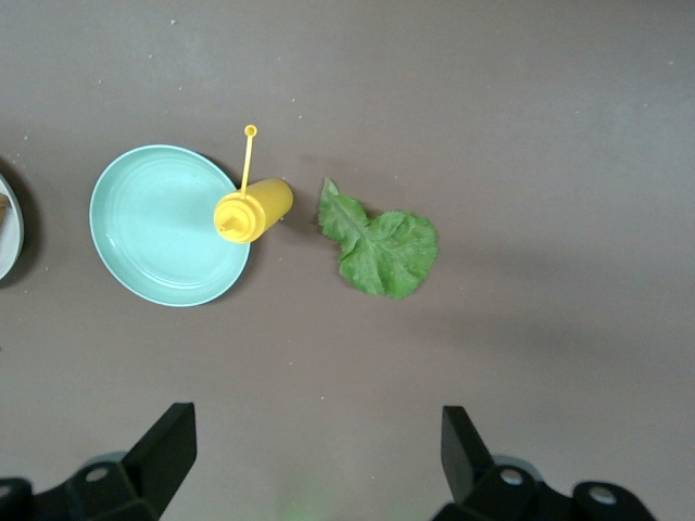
Is the yellow squeeze bottle seen at (250, 211) left or right of the gripper, and by how much, in mm? Leave out the unit. Count right as positive. -74
Is the mint-green plate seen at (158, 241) left or right of the gripper, and by how much, in mm? Leave out the unit. Count right as positive. -229
Is the green lettuce leaf left or right of the gripper, and by how much, in mm? Leave out the unit. Count right as positive. 62
What's the approach-axis offset to the mint-green plate from the fingertips, in mm? Leave out the unit. 376
Gripper-frame vertical error to the mint-green plate, in mm? Leave out the unit. Positive means up. 43
how far is the green lettuce leaf in front of gripper along the direction its pointing
Measure in mm. Leave out the unit. 355
